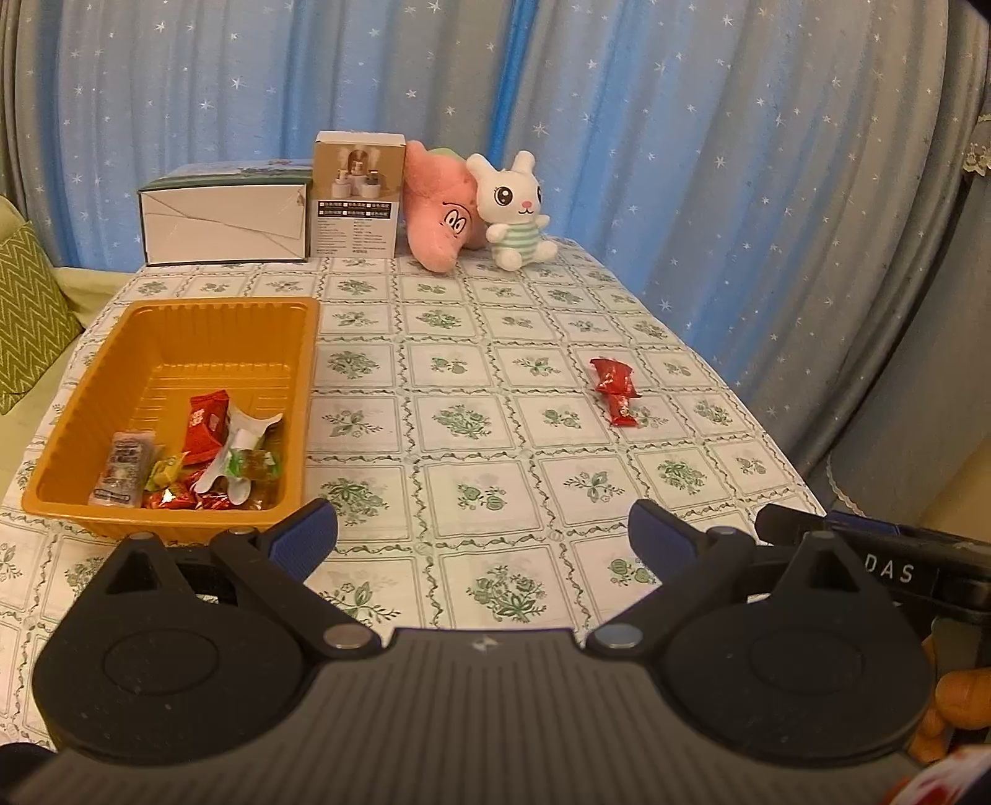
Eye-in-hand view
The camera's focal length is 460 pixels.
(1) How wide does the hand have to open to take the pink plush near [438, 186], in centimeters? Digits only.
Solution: 11.1
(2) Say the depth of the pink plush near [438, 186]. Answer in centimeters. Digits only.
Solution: 65.4
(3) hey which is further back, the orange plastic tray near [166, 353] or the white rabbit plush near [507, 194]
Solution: white rabbit plush
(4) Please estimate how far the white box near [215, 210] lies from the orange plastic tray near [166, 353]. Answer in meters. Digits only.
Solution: 0.272
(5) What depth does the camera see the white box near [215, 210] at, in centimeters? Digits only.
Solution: 54.9
